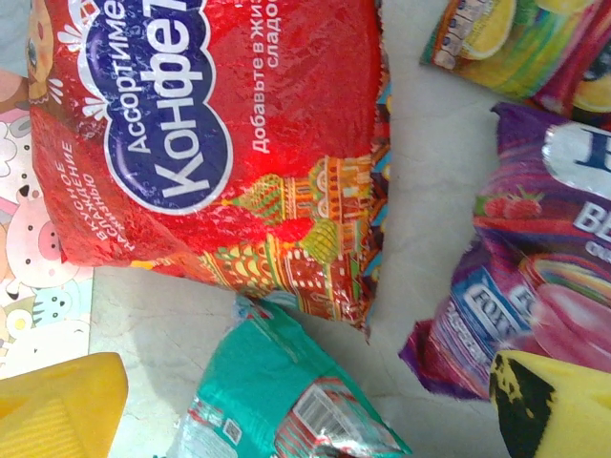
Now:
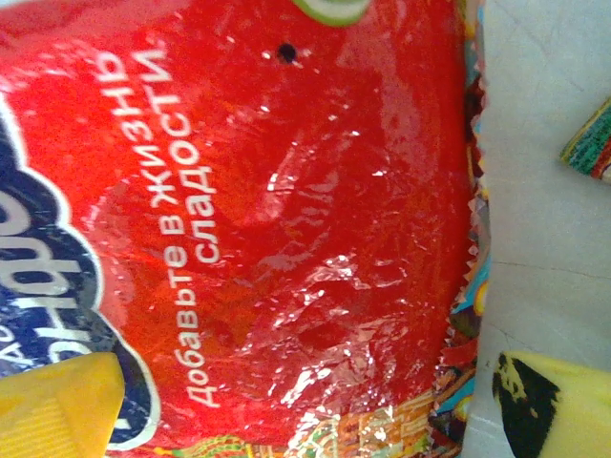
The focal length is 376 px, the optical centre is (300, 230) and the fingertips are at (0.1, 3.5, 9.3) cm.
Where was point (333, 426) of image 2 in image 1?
[325, 164]
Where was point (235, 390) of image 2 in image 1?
[279, 140]
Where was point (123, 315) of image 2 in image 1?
[223, 99]
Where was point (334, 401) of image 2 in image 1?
[326, 148]
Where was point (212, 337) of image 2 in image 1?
[271, 107]
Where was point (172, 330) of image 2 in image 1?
[250, 104]
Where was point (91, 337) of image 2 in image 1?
[196, 124]
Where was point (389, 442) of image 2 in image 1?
[351, 184]
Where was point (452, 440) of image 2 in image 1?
[383, 191]
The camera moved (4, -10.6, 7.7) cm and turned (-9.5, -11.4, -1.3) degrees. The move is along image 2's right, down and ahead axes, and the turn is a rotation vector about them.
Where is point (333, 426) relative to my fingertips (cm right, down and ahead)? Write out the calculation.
In image 1: (325, 164)
Lens distortion: small
Without the rotation = (325, 164) rotated by (9.5, 11.4, 1.3) degrees = (408, 95)
Parallax in y = 95 − 426 = -331 px
Pixels from centre = 95 − 230 = -135 px
Depth = (focal length × move down − pixels from centre × move ahead) / parallax = (376 × (-10.6) − (-135) × 7.7) / (-331) = (-3985.6 − (-1039.5)) / (-331) = -2946.1 / (-331) = 8.9 cm
Right of the camera = (x − centre x) × depth / focal length = (333 − 300) × 8.9 / 376 = 0.8 cm
Down from the camera = (y − centre y) × depth / focal length = (426 − 230) × 8.9 / 376 = 4.6 cm
Offset = (right, down, depth) − fingertips = (0.8, 4.6, 8.9) − (0.1, 3.5, 9.3) = (0.7, 1.1, -0.4) cm
Between the fingers? yes
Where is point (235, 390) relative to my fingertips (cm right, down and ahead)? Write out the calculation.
In image 1: (279, 140)
Lens distortion: small
Without the rotation = (279, 140) rotated by (9.5, 11.4, 1.3) degrees = (358, 70)
Parallax in y = 70 − 390 = -320 px
Pixels from centre = 70 − 230 = -160 px
Depth = (focal length × move down − pixels from centre × move ahead) / parallax = (376 × (-10.6) − (-160) × 7.7) / (-320) = (-3985.6 − (-1232)) / (-320) = -2753.6 / (-320) = 8.6 cm
Right of the camera = (x − centre x) × depth / focal length = (235 − 300) × 8.6 / 376 = -1.5 cm
Down from the camera = (y − centre y) × depth / focal length = (390 − 230) × 8.6 / 376 = 3.7 cm
Offset = (right, down, depth) − fingertips = (-1.5, 3.7, 8.6) − (0.1, 3.5, 9.3) = (-1.6, 0.2, -0.7) cm
Between the fingers? yes
